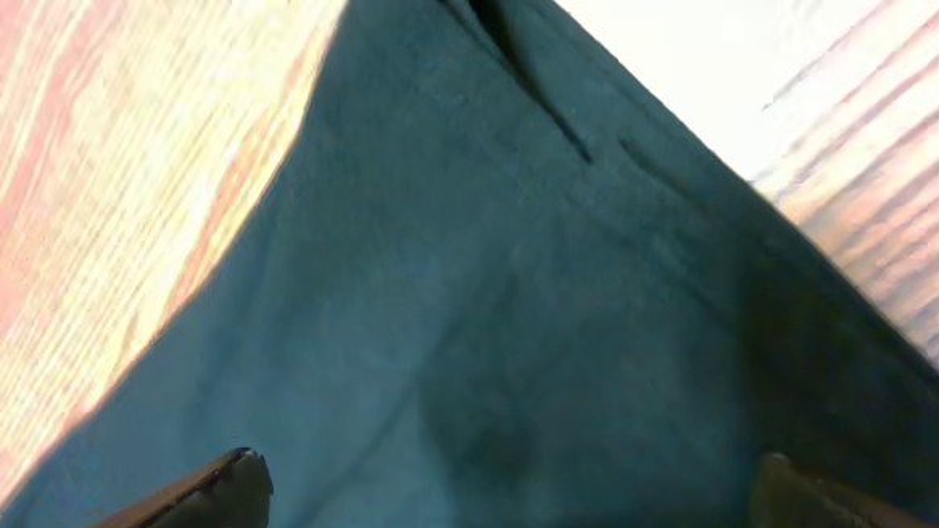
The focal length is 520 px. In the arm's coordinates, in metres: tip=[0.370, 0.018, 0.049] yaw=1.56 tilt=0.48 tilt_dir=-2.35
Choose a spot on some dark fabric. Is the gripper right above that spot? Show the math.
Dark fabric: at (512, 330)
Spot straight below the gripper: (583, 390)
Error right in the picture ~ -0.022 m
Error up in the picture ~ 0.016 m
Picture right, in the arm's axes = (cos(yaw), sin(yaw)) = (cos(1.56), sin(1.56)) = (0.011, 1.000)
Picture up, in the arm's axes = (-sin(yaw), cos(yaw)) = (-1.000, 0.011)
Move = error right * picture right + error up * picture up = -0.022 * (0.011, 1.000) + 0.016 * (-1.000, 0.011) = (-0.016, -0.022) m
Goal = tip + move = (0.370, 0.018) + (-0.016, -0.022) = (0.354, -0.004) m
Distance to move = sqrt((-0.016)**2 + (-0.022)**2) = 0.027 m
Lined up (within 0.02 m)? 0.027 >= 0.02, so no
